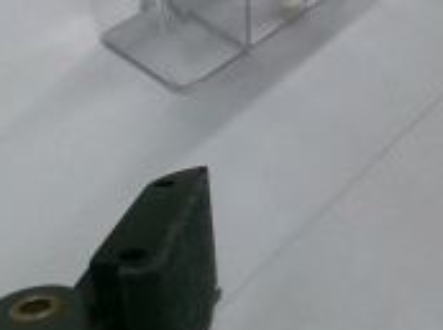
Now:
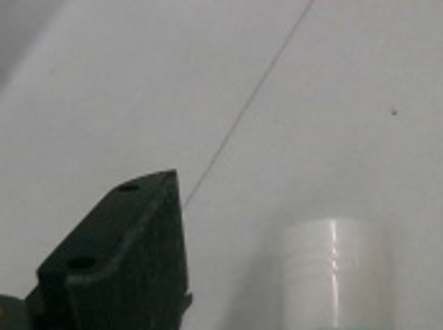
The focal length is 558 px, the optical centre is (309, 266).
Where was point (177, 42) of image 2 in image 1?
[430, 37]
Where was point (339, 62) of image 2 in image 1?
out of view
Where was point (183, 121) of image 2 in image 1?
[431, 71]
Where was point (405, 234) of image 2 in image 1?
out of view
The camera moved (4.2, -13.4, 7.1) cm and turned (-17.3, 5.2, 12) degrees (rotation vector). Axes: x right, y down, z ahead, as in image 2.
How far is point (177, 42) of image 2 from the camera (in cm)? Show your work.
Match in image 1: (430, 37)
Lens distortion: small
With the camera's turn undone = (430, 37) rotated by (17.3, -5.2, -12) degrees = (318, -210)
Disparity in y = -210 - 42 = -252 px
Pixels from centre = -210 - 266 = -476 px
Depth = (focal length * move down - pixels from centre * move ahead) / disparity = (558 * (-13.4) - (-476) * 7.1) / (-252) = (-7477.2 - (-3379.6)) / (-252) = -4097.6 / (-252) = 16.3 cm
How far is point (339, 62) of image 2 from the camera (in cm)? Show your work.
Match in image 1: out of view, so can't triangulate
Depth by eye ~ 16.3 cm
